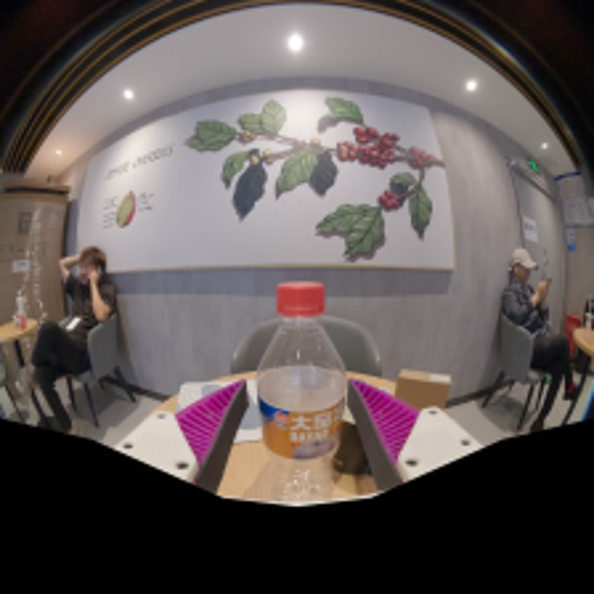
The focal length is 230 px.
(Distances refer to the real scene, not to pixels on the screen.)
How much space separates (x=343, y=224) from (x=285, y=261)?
1.237ft

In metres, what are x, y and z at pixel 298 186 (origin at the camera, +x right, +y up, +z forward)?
(0.007, 0.601, 1.185)

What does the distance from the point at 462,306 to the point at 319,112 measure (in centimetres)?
156.2

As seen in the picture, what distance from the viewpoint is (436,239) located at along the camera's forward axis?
118.2 cm

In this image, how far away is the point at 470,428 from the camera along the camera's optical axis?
3.354ft

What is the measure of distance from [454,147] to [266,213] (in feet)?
4.847

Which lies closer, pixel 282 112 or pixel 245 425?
pixel 245 425

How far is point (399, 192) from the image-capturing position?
1.159m

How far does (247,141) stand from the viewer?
3.787ft

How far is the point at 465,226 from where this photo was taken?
119.1 cm

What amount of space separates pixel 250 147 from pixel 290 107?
1.300 feet

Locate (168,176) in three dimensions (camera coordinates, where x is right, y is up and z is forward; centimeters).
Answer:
(-84.7, 78.7, 120.1)

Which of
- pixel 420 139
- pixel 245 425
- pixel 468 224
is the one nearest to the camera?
pixel 245 425

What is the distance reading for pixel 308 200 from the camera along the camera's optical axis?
3.913ft

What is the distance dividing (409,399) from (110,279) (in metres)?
1.983

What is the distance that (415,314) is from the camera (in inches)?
50.38

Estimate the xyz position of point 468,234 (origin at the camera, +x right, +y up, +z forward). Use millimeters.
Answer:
(1145, 410, 1197)

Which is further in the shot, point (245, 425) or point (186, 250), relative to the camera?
point (186, 250)

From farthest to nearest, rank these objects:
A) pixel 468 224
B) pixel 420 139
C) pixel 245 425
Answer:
pixel 468 224, pixel 420 139, pixel 245 425

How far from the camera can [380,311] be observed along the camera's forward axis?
128.7cm

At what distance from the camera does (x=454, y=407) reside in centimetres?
131.9

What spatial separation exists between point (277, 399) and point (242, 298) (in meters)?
1.230

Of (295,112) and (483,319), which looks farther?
(483,319)
